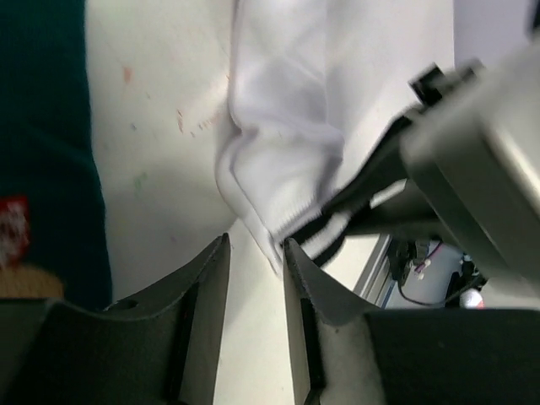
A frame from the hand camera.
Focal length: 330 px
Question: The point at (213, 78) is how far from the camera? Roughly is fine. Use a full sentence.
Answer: From where the picture was taken, the point at (213, 78) is about 6 inches away.

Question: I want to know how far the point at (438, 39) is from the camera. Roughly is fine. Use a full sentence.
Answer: In this image, the depth of the point at (438, 39) is roughly 17 inches.

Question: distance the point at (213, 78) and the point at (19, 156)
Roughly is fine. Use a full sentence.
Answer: The segment joining the point at (213, 78) and the point at (19, 156) has a length of 3 inches.

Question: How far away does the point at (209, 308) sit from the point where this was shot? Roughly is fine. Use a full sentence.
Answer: The depth at the point at (209, 308) is 4 inches.

